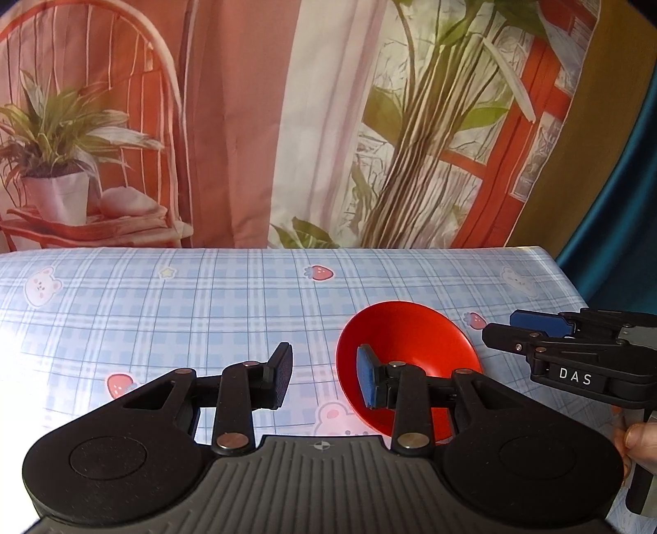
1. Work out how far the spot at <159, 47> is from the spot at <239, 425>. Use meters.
0.359
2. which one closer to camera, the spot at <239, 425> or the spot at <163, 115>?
spot at <239, 425>
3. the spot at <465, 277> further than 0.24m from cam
Yep
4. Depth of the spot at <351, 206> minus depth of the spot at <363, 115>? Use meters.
0.097
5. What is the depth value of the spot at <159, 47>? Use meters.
0.225
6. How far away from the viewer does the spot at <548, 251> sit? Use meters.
0.580
